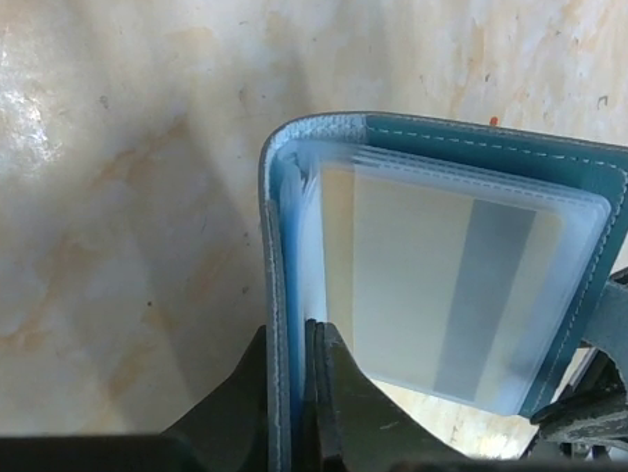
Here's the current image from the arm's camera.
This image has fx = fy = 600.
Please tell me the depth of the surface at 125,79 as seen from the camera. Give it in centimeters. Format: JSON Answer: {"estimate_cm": 14}
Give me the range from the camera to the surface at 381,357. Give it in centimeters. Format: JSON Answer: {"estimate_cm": 17}
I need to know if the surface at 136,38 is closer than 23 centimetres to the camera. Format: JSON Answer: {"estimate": true}
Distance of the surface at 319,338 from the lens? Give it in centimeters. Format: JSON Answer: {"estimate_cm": 13}
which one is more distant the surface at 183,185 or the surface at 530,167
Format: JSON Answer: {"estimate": "surface at 183,185"}
